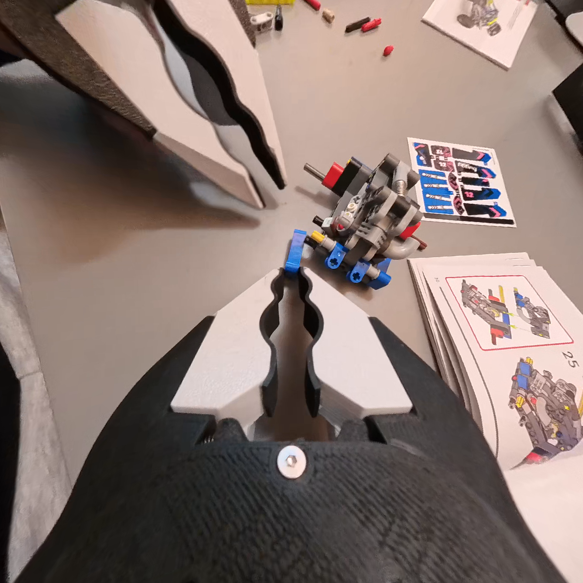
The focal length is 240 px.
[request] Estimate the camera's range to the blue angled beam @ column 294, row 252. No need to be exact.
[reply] 15 cm
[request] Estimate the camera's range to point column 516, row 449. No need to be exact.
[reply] 13 cm
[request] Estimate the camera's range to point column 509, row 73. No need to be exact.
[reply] 25 cm
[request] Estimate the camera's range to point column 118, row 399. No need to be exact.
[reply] 13 cm
